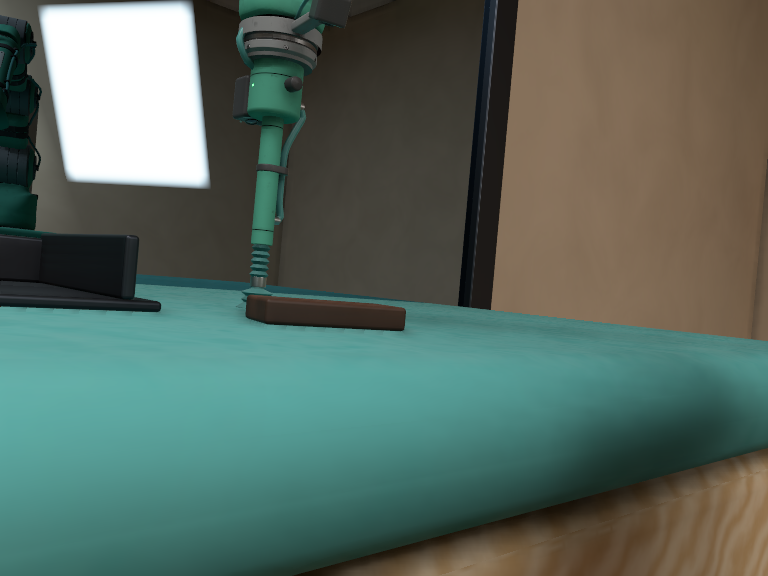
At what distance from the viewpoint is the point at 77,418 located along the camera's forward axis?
0.206m

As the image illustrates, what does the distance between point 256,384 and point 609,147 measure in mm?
2258

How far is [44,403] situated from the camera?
20.3 centimetres

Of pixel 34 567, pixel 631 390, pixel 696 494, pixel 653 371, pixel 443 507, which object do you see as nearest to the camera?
pixel 34 567

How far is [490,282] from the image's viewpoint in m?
1.613

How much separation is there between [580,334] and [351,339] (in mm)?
375

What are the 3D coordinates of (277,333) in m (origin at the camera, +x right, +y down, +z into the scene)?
(-0.063, 0.027, 0.404)

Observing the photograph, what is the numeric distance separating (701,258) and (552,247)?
1.071m

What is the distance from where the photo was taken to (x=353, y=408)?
275 millimetres

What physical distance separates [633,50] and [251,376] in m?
2.450

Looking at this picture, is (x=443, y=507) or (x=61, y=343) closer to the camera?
(x=61, y=343)

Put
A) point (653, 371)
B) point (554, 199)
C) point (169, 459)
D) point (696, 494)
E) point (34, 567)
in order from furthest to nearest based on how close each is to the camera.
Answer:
point (554, 199)
point (696, 494)
point (653, 371)
point (169, 459)
point (34, 567)

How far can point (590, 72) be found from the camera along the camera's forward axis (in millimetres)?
2197

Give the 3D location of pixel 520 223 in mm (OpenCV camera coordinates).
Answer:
(399, -189, 2002)

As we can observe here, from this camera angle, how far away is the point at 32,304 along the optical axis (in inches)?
16.99

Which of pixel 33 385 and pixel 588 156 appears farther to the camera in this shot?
pixel 588 156

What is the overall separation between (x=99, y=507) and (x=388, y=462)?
0.376 feet

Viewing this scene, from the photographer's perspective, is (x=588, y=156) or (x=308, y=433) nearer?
(x=308, y=433)

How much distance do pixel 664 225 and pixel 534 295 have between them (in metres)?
0.849

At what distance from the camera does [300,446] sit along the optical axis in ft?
0.819

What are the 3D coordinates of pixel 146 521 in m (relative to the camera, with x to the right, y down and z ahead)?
(-0.072, 0.071, 0.207)

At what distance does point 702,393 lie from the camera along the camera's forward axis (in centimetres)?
48.4

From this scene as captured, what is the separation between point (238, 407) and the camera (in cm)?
24.3
